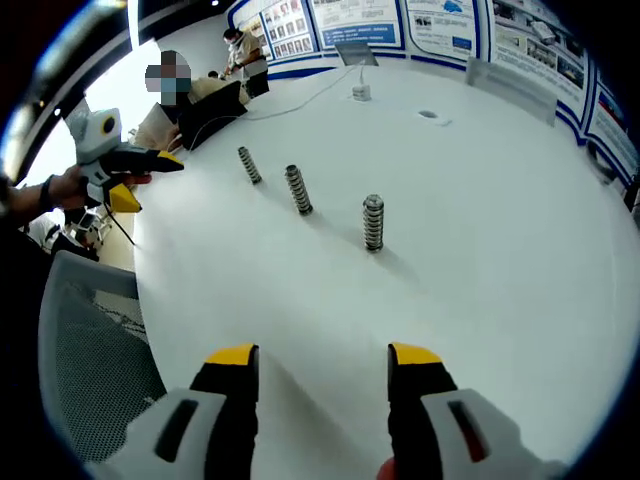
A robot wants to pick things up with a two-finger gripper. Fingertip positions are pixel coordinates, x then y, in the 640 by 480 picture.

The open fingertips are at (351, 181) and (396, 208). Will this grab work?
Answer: No

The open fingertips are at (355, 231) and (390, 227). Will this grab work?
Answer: Yes

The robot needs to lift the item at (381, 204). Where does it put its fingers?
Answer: [[354, 227], [390, 229]]

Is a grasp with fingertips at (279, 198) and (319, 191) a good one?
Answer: Yes

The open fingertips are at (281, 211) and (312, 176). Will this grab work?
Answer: Yes

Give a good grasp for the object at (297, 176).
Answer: [[282, 199], [316, 186]]

